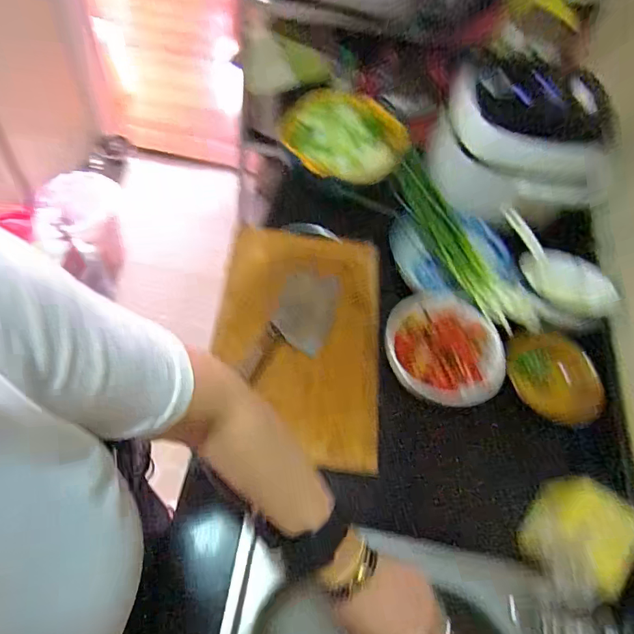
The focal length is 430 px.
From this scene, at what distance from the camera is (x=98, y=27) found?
6.063ft

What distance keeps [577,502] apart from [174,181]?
1.767 meters

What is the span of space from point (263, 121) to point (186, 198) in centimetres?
65.7

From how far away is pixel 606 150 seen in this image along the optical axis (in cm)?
66.3

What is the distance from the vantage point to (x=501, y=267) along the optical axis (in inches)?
27.60

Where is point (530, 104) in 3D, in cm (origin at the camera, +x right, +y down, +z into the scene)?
(28.2, -28.4, 66.3)

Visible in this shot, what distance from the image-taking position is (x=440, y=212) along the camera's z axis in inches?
29.06

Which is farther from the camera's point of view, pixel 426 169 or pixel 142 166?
pixel 142 166

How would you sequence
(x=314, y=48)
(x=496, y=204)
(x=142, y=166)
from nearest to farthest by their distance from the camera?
(x=496, y=204) → (x=314, y=48) → (x=142, y=166)

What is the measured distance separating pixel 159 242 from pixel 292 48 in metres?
0.768

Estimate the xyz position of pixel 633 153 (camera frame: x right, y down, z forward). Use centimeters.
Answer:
(40.5, -20.8, 64.9)

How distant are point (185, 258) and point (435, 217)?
1.075m

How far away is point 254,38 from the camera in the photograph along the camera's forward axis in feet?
3.757

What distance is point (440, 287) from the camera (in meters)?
0.703

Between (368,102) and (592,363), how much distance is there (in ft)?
1.801

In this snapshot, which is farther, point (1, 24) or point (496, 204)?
point (1, 24)

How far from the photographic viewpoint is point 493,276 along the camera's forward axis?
2.292 ft

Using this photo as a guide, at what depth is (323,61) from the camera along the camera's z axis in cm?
115.8

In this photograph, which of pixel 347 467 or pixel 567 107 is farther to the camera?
pixel 567 107

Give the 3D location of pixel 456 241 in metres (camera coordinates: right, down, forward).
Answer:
(0.212, -0.114, 0.727)

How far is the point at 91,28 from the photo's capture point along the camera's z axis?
1.748 metres

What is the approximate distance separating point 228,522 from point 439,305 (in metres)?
0.435

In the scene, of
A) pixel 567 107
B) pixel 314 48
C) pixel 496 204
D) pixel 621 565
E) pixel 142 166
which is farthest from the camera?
pixel 142 166
